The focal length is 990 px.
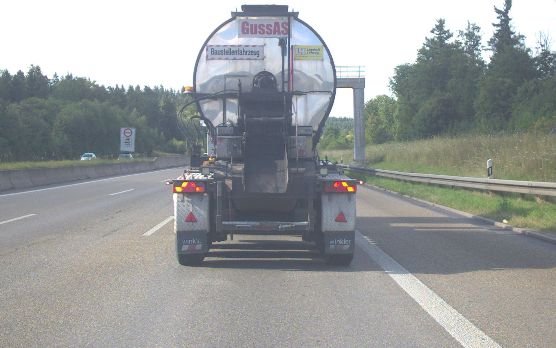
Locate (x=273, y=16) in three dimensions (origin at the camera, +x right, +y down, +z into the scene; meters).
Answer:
(-0.03, -2.09, 13.61)

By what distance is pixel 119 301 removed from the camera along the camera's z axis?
405 inches

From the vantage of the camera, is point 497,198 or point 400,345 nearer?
point 400,345

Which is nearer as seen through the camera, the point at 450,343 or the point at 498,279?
the point at 450,343

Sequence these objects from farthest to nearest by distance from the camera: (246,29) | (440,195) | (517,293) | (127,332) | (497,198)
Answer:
(440,195), (497,198), (246,29), (517,293), (127,332)

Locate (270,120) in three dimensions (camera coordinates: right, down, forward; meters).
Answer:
(-0.08, -0.67, 13.41)

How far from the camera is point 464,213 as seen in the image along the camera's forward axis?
85.7 ft

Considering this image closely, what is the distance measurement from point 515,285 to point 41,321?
18.8 ft

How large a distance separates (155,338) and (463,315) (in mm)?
3046

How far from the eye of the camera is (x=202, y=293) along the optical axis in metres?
11.0

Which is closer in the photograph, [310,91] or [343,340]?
[343,340]

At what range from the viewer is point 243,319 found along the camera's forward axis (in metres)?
9.21

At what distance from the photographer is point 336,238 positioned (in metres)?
12.9

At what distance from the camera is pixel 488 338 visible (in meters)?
8.40

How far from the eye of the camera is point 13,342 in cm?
806

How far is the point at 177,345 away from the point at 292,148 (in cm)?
576

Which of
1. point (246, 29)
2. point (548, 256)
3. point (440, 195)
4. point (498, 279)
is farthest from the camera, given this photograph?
point (440, 195)

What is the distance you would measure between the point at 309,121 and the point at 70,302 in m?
4.96

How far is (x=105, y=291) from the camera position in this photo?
36.2 feet

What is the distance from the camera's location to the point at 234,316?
372 inches

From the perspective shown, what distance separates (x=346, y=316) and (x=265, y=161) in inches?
167

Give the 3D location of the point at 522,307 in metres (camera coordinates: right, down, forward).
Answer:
(2.51, 1.38, 10.10)

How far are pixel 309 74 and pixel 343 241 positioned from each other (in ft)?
7.85
